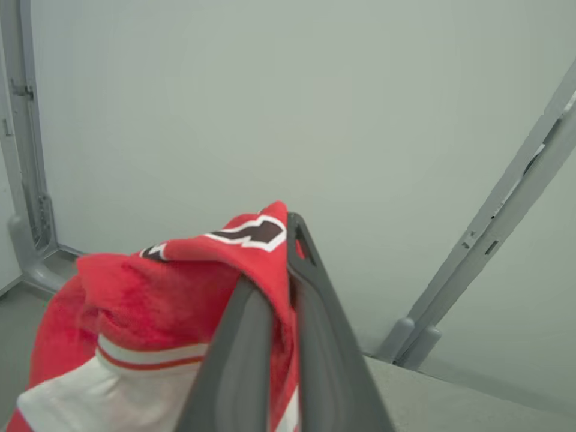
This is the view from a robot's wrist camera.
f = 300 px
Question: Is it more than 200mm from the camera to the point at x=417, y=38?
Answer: yes

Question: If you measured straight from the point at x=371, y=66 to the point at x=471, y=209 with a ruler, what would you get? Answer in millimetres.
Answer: 324mm

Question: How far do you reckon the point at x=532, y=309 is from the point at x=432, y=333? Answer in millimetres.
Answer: 208mm

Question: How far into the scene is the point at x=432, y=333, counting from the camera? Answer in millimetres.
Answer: 704mm

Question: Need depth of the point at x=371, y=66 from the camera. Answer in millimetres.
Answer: 487mm

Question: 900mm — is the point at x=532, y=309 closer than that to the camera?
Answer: yes

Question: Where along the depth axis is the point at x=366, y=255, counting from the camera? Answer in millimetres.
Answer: 640mm

